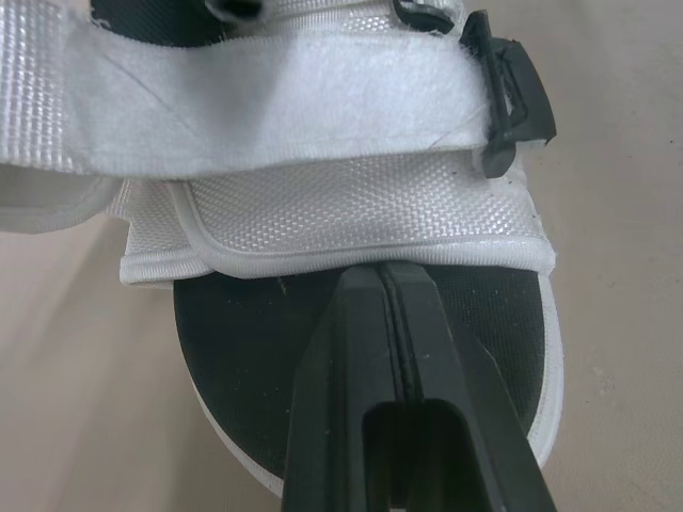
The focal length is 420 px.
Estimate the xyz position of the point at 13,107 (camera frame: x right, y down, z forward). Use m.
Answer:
(-0.056, -0.025, 0.069)

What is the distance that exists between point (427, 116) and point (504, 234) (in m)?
0.032

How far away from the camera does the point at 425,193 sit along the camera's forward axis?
9.2 cm

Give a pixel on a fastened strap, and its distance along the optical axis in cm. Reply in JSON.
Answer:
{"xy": [267, 111], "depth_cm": 8.4}

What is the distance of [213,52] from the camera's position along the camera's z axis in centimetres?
8.3

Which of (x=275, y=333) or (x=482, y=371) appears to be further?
(x=275, y=333)

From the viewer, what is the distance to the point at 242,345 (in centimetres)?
9.9

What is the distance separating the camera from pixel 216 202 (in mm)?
98

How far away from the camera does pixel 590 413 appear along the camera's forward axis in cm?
9.6

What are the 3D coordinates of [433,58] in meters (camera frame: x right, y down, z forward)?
(0.018, -0.039, 0.082)

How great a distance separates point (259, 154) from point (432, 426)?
0.061 meters

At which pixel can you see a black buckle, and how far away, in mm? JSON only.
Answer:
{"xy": [510, 107], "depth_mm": 84}

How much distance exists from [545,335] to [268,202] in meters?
0.071

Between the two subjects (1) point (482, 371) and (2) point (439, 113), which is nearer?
(1) point (482, 371)

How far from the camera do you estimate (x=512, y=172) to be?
99mm

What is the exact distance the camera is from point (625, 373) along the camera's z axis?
3.91 inches

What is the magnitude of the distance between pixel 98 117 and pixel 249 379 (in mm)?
63

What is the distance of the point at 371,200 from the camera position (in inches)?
3.61

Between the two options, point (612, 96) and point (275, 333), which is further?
point (612, 96)
